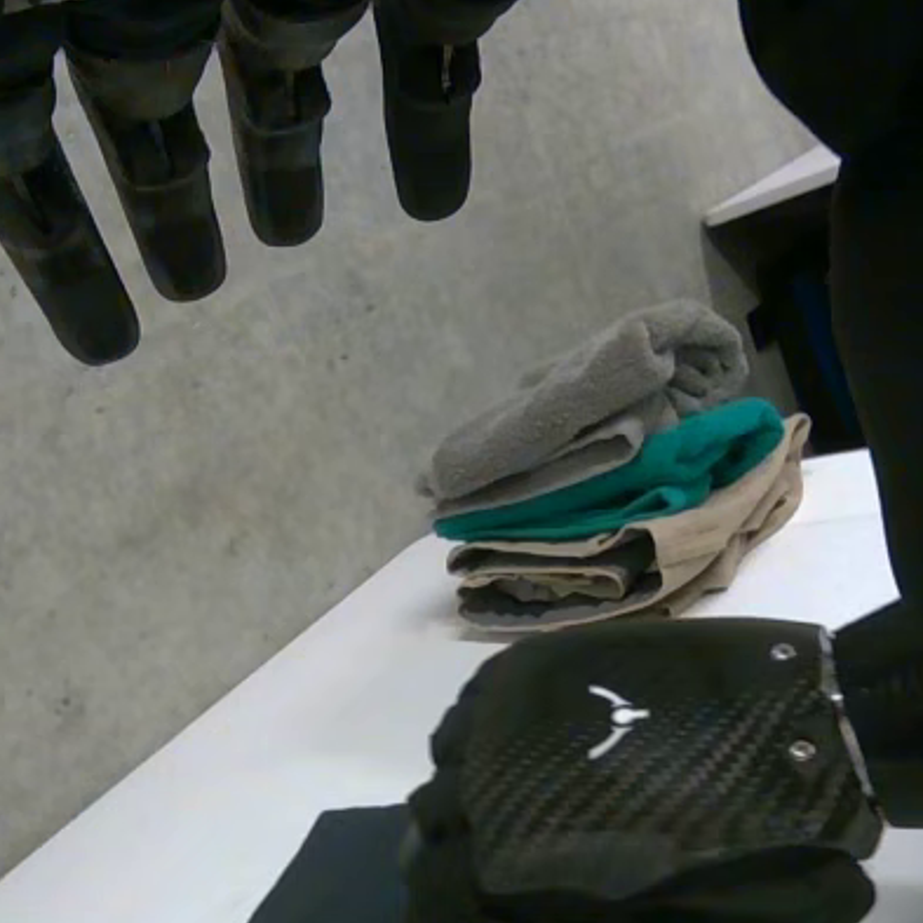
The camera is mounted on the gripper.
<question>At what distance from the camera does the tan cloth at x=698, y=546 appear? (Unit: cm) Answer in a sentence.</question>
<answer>Along the camera's viewing axis, the tan cloth at x=698, y=546 is 56.5 centimeters out.</answer>
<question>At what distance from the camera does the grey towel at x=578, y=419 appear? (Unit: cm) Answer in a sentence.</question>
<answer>Along the camera's viewing axis, the grey towel at x=578, y=419 is 57.4 centimeters out.</answer>
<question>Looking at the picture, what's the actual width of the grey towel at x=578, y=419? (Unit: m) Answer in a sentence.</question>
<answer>From the image, the width of the grey towel at x=578, y=419 is estimated at 0.075 meters.</answer>
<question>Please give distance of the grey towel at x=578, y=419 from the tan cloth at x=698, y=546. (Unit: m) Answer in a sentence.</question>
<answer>As the crow flies, the grey towel at x=578, y=419 to the tan cloth at x=698, y=546 is 0.107 meters.</answer>
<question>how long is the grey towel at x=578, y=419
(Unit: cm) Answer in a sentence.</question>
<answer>Physically, the grey towel at x=578, y=419 is about 23.6 centimeters in length.</answer>
